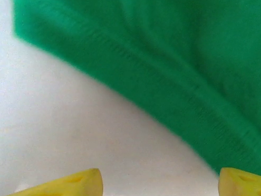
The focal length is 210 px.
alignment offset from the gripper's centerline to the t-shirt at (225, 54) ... Right: 36 millimeters / up: 46 millimeters.
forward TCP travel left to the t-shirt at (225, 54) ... 46 millimeters.
